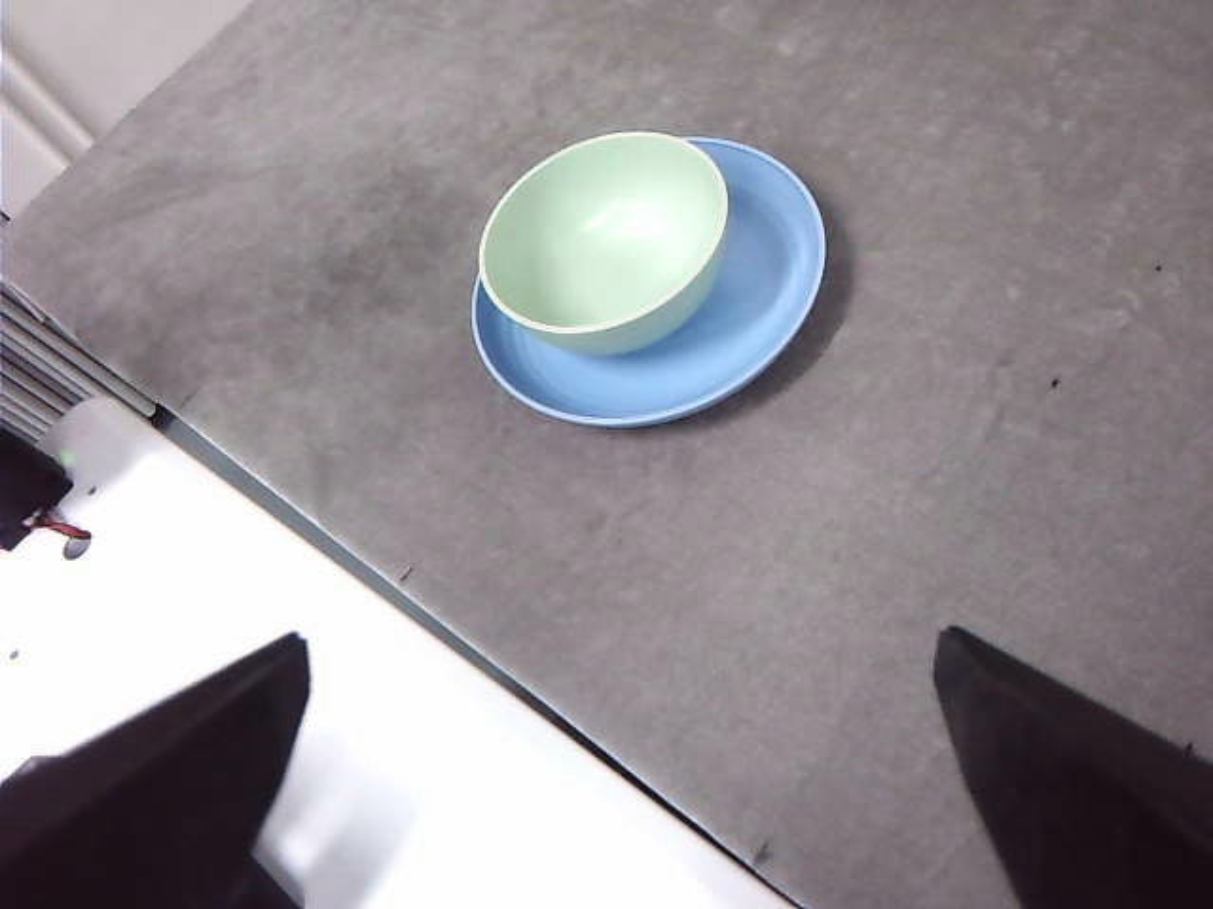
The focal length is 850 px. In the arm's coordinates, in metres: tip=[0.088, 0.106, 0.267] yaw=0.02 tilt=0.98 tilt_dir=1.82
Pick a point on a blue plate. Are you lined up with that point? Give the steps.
Blue plate: pixel (760, 285)
Going straight down, the gripper lands at: (827, 878)
Error right in the picture ≈ 0.002 m
Error up in the picture ≈ 0.286 m
Picture right, in the arm's axes = (cos(yaw), sin(yaw)) = (cos(0.02), sin(0.02)) = (1.000, 0.020)
Picture up, in the arm's axes = (-sin(yaw), cos(yaw)) = (-0.020, 1.000)
Move = error right × picture right + error up × picture up = 0.002 × (1.000, 0.020) + 0.286 × (-0.020, 1.000) = (-0.004, 0.286) m
New position = tip + move = (0.088, 0.106) + (-0.004, 0.286) = (0.084, 0.392) m
Distance to move = √((-0.004)² + 0.286²) = 0.286 m
Lined up (within 0.02 m)? 0.286 ≥ 0.02, so no
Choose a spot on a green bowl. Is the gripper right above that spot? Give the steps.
Green bowl: pixel (603, 239)
Going straight down, the gripper lands at: (827, 878)
Error right in the picture ≈ -0.084 m
Error up in the picture ≈ 0.334 m
Picture right, in the arm's axes = (cos(yaw), sin(yaw)) = (cos(0.02), sin(0.02)) = (1.000, 0.020)
Picture up, in the arm's axes = (-sin(yaw), cos(yaw)) = (-0.020, 1.000)
Move = error right × picture right + error up × picture up = -0.084 × (1.000, 0.020) + 0.334 × (-0.020, 1.000) = (-0.091, 0.332) m
New position = tip + move = (0.088, 0.106) + (-0.091, 0.332) = (-0.003, 0.438) m
Distance to move = √((-0.091)² + 0.332²) = 0.344 m
Lined up (within 0.02 m)? 0.344 ≥ 0.02, so no
